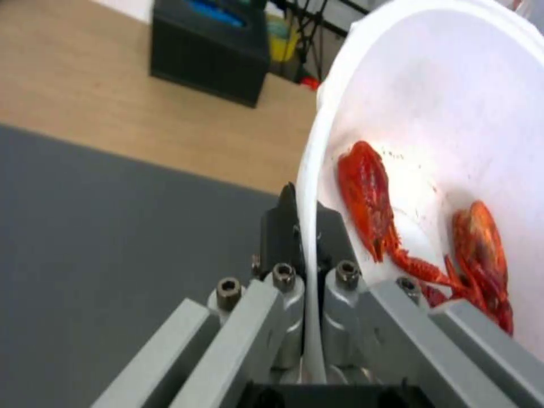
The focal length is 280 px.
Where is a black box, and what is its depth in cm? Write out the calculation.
Position in the image: (203, 52)
Endpoints: (152, 25), (269, 61)
Size in pixels = sqrt((269 - 152)**2 + (61 - 25)**2) = 122 px
Physical size ~ 19.6 cm
Depth = focal length * physical size / size in pixels = 280 * 19.6 / 122 = 45.0 cm
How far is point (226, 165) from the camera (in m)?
0.469
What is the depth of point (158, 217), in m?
0.381
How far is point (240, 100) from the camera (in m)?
0.542
